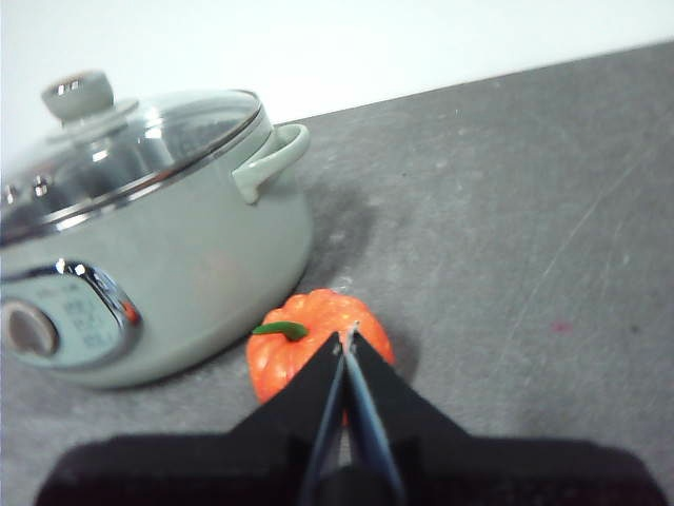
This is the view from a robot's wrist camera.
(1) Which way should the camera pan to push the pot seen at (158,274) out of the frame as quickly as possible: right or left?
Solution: Right.
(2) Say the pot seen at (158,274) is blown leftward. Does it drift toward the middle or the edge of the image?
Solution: The edge.
